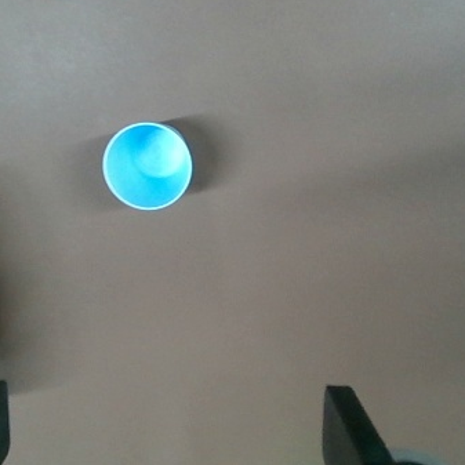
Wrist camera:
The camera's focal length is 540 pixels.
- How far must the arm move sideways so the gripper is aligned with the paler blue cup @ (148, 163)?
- Left: 43 mm.
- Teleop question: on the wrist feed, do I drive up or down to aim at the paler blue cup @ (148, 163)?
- Up.
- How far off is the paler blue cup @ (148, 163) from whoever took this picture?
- Roughly 539 mm.
